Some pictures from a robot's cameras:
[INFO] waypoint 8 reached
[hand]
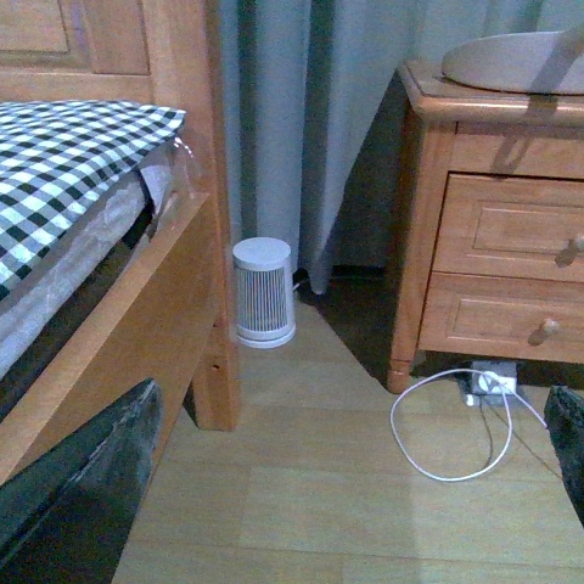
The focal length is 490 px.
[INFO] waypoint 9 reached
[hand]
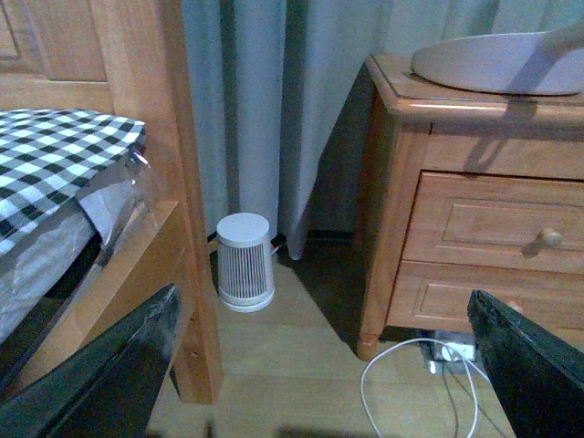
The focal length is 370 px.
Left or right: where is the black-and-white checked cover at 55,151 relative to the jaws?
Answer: Left
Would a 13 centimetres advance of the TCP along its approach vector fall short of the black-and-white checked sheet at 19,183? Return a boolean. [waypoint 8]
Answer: True
